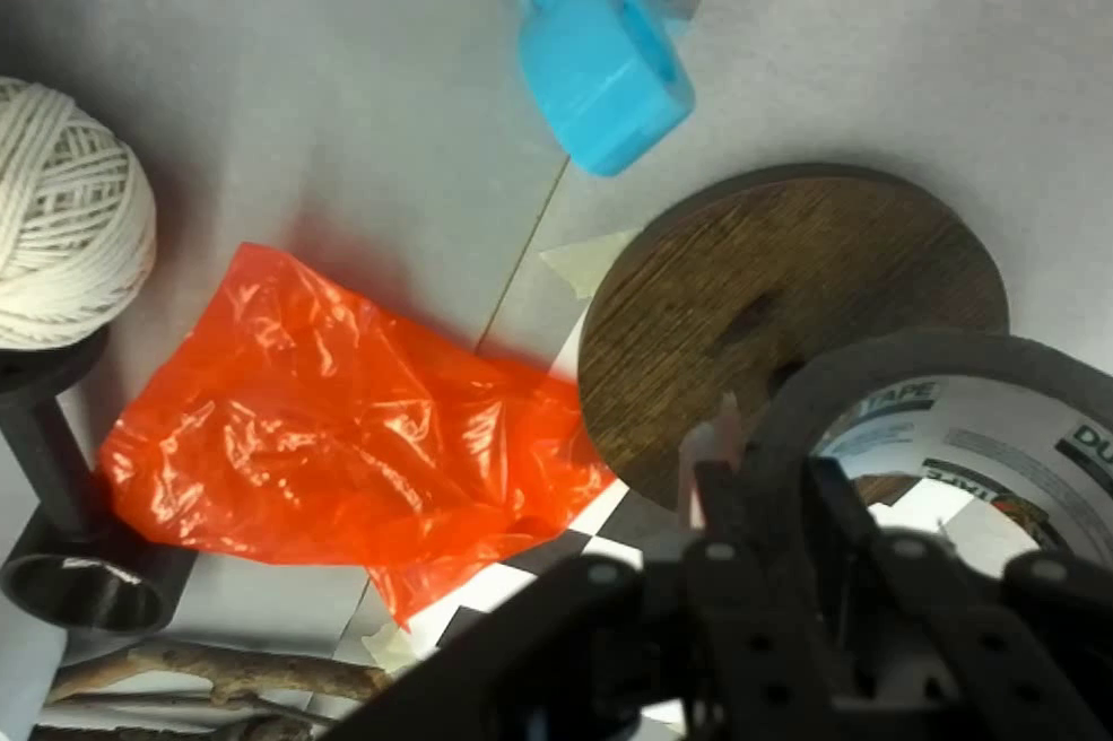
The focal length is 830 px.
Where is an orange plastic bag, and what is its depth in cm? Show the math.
Position in the image: (358, 429)
Opposite edges: (158, 369), (543, 541)
Apparent size = √((543 − 158)² + (541 − 369)²) = 422 px
Actual size ≈ 17.9 cm
Distance from the camera = focal length × actual size / apparent size = 830 × 17.9 / 422 = 35.2 cm
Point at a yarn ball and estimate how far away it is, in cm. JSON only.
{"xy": [12, 215], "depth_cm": 21.9}
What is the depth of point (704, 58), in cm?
26.3
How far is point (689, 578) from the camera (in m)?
0.121
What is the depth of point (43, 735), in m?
0.484
